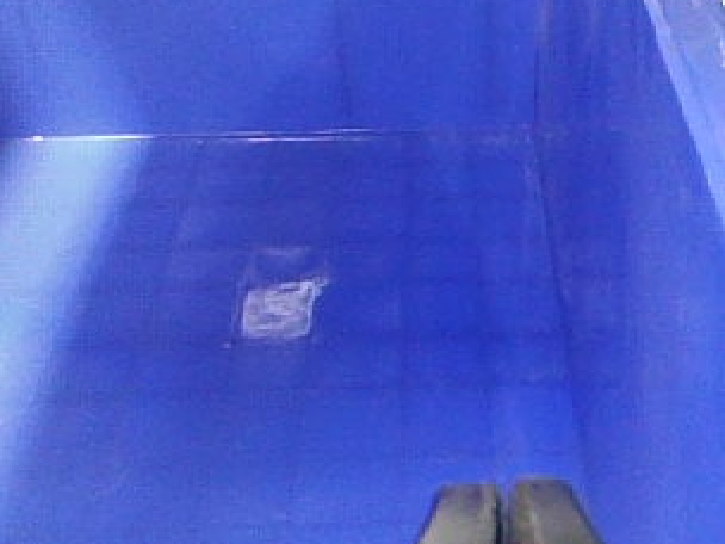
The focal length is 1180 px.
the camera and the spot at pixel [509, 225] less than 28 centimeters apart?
No.
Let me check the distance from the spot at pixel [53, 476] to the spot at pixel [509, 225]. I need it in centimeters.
20.2
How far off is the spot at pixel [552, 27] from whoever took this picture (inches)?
18.2
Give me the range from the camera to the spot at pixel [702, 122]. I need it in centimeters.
21.5
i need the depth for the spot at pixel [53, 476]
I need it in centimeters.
38.6
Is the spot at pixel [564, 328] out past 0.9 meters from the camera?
No.
